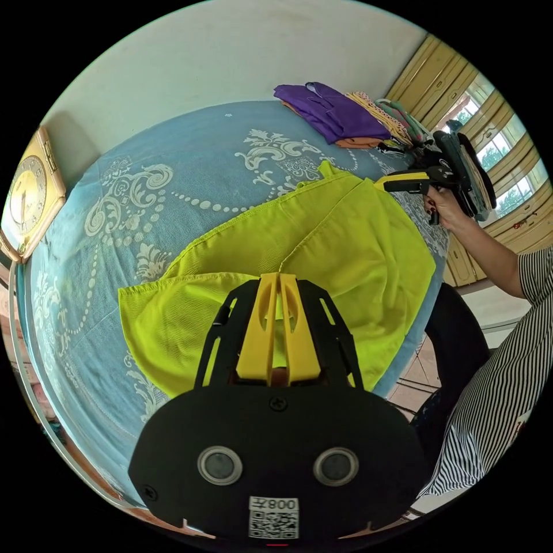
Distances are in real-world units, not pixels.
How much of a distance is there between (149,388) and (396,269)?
1.841ft

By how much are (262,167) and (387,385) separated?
578mm

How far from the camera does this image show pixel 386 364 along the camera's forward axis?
263mm

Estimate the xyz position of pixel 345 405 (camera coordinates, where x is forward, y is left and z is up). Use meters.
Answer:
(0.045, -0.025, -0.045)

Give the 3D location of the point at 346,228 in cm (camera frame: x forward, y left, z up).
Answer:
(32.1, -14.9, 11.3)

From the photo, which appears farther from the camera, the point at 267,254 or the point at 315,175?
the point at 315,175

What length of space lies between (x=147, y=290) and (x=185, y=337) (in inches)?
3.71

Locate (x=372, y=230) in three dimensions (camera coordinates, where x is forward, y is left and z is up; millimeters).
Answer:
(336, -225, 121)

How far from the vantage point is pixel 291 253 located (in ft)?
0.920

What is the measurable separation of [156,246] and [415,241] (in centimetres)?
63.6

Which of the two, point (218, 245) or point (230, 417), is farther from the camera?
point (218, 245)

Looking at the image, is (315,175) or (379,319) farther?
(315,175)

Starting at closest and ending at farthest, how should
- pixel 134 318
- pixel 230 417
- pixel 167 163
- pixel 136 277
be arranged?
1. pixel 230 417
2. pixel 134 318
3. pixel 136 277
4. pixel 167 163

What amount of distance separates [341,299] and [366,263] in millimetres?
102

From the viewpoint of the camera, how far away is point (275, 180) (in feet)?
1.095

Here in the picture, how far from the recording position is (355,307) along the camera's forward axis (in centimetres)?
28.0

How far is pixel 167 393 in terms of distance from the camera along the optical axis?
16.8 cm

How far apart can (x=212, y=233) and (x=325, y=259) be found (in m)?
0.208

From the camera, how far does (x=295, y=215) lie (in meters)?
0.307

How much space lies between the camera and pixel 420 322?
322mm

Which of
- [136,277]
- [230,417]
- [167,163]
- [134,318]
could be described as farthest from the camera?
[167,163]

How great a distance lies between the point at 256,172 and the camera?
32.8cm

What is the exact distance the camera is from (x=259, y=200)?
1.020 ft
